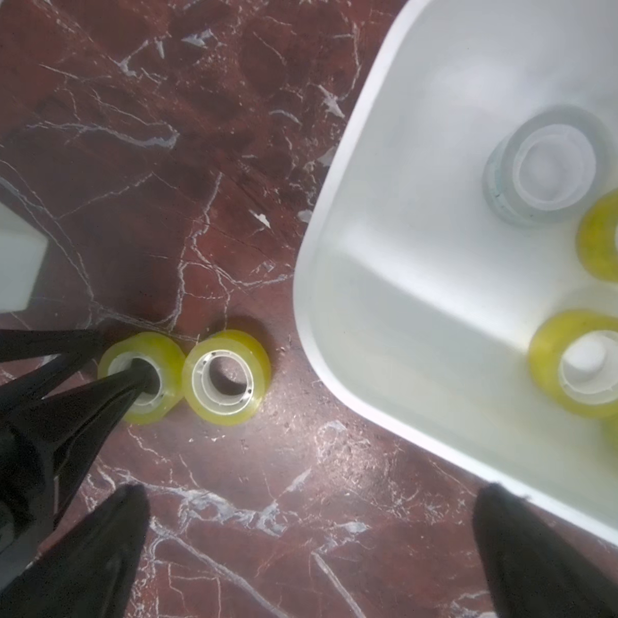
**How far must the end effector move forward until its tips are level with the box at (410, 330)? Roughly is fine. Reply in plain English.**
The approach-axis offset between the TCP and the box at (410, 330) is 10 centimetres.

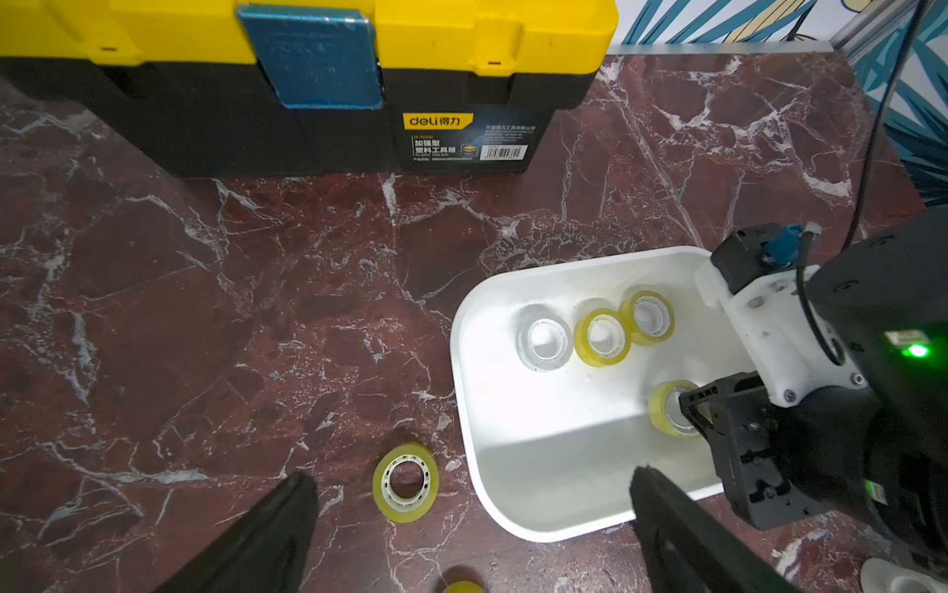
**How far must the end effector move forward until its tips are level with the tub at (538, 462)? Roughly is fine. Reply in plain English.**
The approach-axis offset between the TCP and the tub at (538, 462) is 12 centimetres.

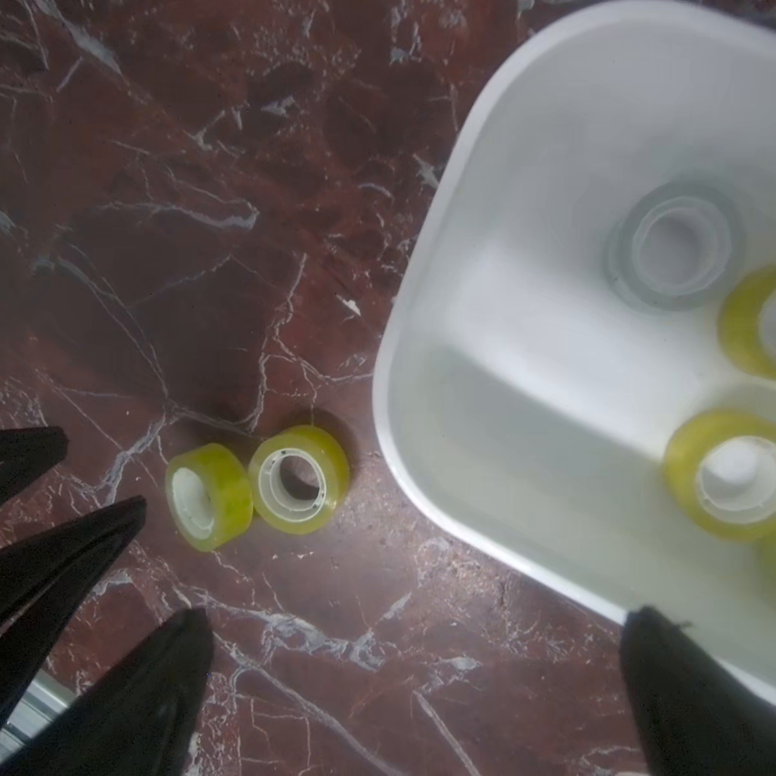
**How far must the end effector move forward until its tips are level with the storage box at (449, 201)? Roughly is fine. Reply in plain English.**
The approach-axis offset between the TCP and the storage box at (449, 201) is 9 centimetres.

